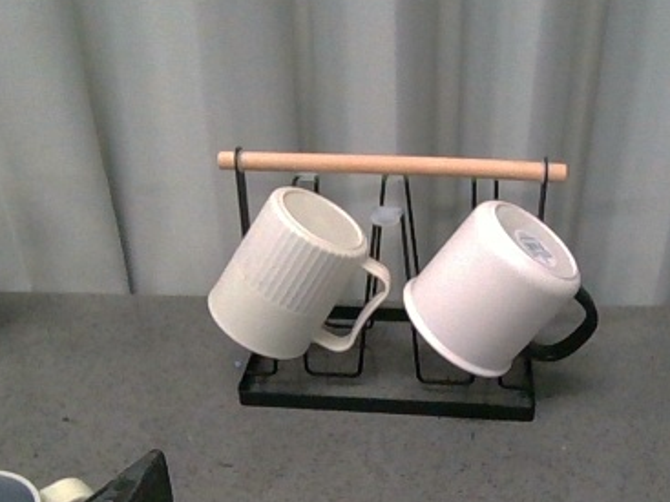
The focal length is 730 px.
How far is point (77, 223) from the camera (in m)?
0.665
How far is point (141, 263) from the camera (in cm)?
70.0
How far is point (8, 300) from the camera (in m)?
0.692
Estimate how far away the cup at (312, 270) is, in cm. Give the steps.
Physical size: about 11.3 cm
Endpoints: (260, 352), (347, 215)
Size in pixels = sqrt((347 - 260)^2 + (352 - 215)^2) = 162 px
Depth = focal length * physical size / size in pixels = 730 * 11.3 / 162 = 50.9 cm
